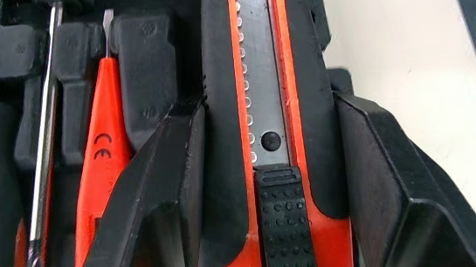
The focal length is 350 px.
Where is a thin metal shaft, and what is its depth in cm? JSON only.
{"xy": [44, 164], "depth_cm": 11.0}
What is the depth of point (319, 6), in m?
0.105
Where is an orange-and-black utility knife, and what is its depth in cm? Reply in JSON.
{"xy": [274, 216], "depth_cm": 8.4}
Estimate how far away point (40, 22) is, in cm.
12.9
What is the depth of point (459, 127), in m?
0.124
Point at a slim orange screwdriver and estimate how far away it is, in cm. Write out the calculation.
Location: (107, 147)
Edge pixels: (86, 144), (130, 150)
Size in the image = sqrt((130 - 86)^2 + (150 - 144)^2) = 44 px
Physical size: about 1.4 cm
Distance from the camera = focal length * physical size / size in the image = 350 * 1.4 / 44 = 11.1 cm
